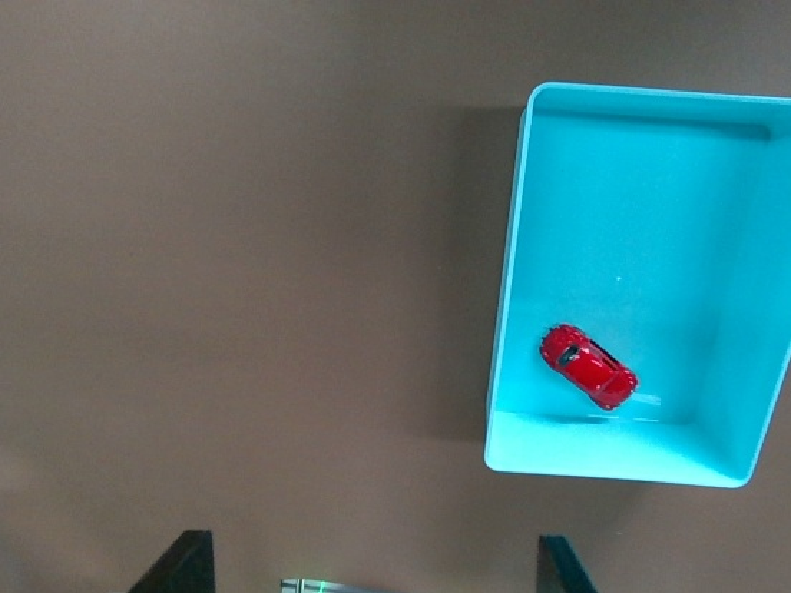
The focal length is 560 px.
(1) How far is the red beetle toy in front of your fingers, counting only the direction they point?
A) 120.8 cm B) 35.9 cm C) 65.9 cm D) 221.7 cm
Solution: B)
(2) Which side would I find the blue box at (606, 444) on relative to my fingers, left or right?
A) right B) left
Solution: A)
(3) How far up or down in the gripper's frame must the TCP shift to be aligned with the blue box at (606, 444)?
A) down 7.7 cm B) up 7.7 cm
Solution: A)
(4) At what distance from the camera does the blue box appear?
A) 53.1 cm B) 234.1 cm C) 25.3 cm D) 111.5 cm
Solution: A)
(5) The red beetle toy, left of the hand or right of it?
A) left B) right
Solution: B)
